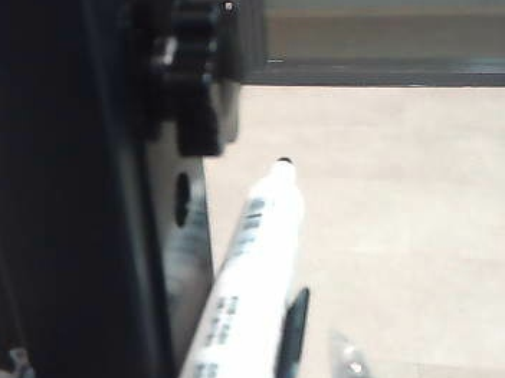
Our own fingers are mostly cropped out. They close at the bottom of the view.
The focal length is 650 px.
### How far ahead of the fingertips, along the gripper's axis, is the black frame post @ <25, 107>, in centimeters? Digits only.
1.0

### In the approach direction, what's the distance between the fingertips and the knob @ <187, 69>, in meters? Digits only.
0.018

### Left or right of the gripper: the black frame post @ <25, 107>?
left

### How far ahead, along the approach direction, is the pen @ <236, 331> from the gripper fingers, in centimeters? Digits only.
1.7

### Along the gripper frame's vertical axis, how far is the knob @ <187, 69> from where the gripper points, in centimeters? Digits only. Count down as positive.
-4.0

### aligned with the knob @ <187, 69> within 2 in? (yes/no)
yes

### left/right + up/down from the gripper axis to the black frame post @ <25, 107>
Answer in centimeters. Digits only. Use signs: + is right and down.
-2.0, -3.9

